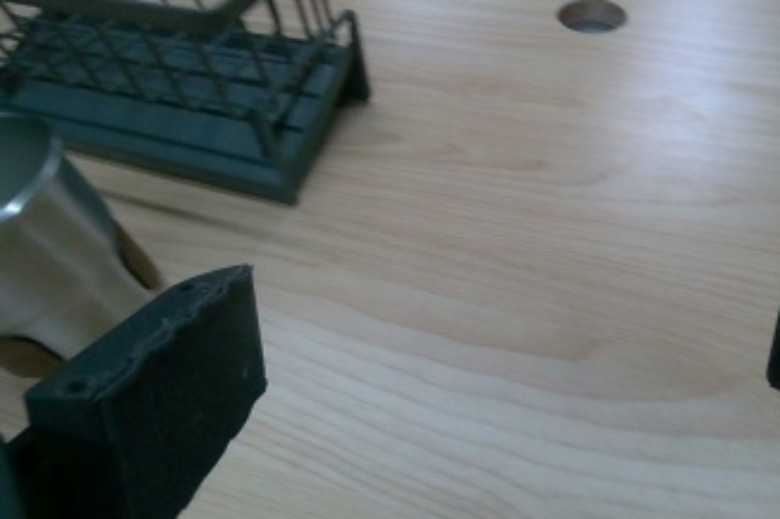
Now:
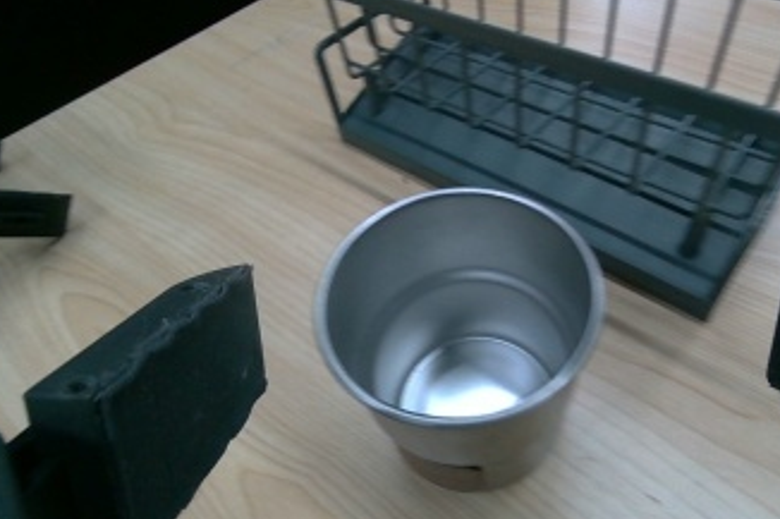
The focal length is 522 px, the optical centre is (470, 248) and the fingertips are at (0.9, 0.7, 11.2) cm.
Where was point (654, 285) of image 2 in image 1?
[244, 186]
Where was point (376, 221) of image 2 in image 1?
out of view
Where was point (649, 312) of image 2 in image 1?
[249, 208]
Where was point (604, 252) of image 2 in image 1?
[207, 170]
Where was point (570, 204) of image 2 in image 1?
[190, 140]
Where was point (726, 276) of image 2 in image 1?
[306, 167]
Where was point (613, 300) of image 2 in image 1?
[222, 207]
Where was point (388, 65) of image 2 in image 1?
[19, 52]
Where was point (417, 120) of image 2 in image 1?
[50, 96]
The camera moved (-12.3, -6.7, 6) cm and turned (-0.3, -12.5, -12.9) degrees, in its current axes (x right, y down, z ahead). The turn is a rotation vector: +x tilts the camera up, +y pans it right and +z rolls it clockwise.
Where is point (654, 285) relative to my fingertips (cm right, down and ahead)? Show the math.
Match in image 1: (244, 186)
Lens distortion: small
Corrected for the turn = (244, 186) rotated by (0.3, 12.5, 12.9) degrees = (387, 154)
Parallax in x = 387 - 654 = -267 px
Pixels from centre = 387 - 470 = -83 px
Depth = (focal length * move right - pixels from centre * move ahead) / parallax = (522 * (-12.3) - (-83) * 6) / (-267) = (-6420.6 - (-498)) / (-267) = -5922.6 / (-267) = 22.2 cm
Right of the camera = (x - centre x) * depth / focal length = (654 - 470) * 22.2 / 522 = 7.8 cm
Down from the camera = (y - centre y) * depth / focal length = (285 - 248) * 22.2 / 522 = 1.6 cm
From the fingertips = (right, down, depth) - fingertips = (7.8, 1.6, 22.2) - (0.9, 0.7, 11.2) = (6.9, 0.9, 11.0) cm
Would the fingertips close on that exact spot? no
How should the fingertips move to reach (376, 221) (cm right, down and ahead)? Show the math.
Match in image 1: out of view, so can't triangulate
Depth ≈ 16.3 cm
Right of the camera = (x - centre x) * depth / focal length = (376 - 470) * 16.3 / 522 = -2.9 cm
Down from the camera = (y - centre y) * depth / focal length = (221 - 248) * 16.3 / 522 = -0.8 cm
From the fingertips = (right, down, depth) - fingertips = (-2.9, -0.8, 16.3) - (0.9, 0.7, 11.2) = (-3.8, -1.5, 5.1) cm
Would the fingertips close on that exact spot? no
